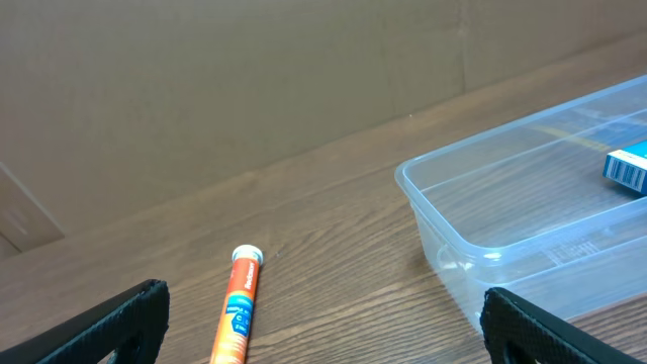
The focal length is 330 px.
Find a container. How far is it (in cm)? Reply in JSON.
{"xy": [533, 225], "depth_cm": 31.3}
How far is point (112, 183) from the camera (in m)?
0.585
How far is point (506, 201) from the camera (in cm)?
35.3
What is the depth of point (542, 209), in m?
0.327
